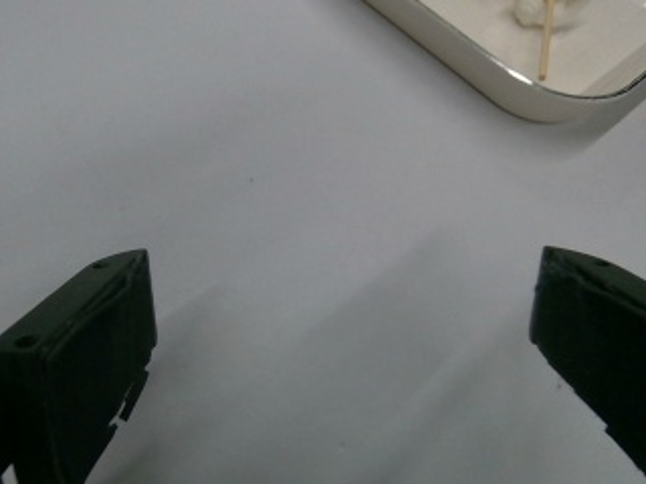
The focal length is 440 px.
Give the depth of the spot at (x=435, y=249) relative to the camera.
5 in.
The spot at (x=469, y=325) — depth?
5 in.
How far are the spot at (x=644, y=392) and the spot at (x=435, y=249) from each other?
3 in.
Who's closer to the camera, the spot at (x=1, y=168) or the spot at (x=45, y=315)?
The spot at (x=45, y=315).
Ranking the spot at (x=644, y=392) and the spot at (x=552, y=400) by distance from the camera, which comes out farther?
The spot at (x=552, y=400).
